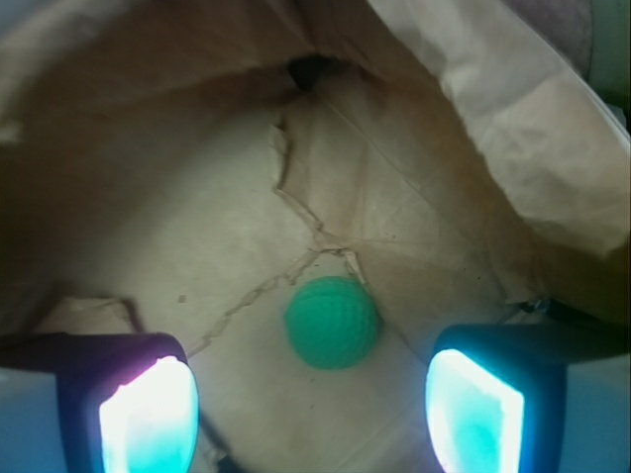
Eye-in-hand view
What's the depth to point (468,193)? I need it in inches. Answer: approximately 6 inches
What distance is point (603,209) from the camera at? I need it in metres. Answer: approximately 0.06 metres
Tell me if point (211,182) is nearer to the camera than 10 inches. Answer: yep
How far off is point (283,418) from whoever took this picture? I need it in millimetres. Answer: approximately 155 millimetres
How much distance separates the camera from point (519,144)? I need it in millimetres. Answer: approximately 68 millimetres
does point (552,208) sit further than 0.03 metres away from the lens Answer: yep
